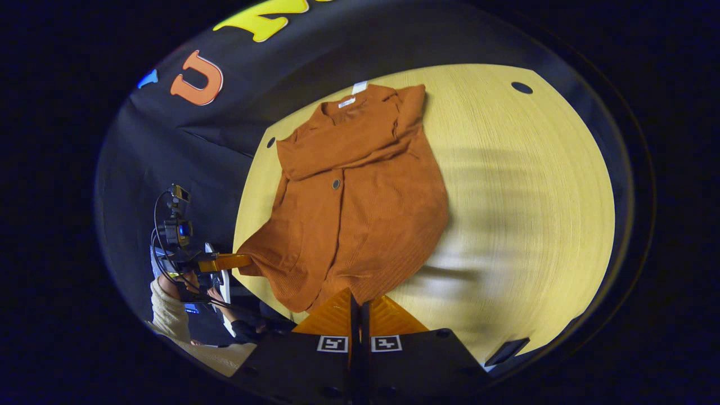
What is the distance between the camera and point (x=228, y=252)?

Approximately 40.0 in

What is the distance between the camera and point (x=288, y=171)?

Approximately 17.2 in

What is the distance between the camera and the garment located at (x=360, y=197)?

Approximately 12.6 in

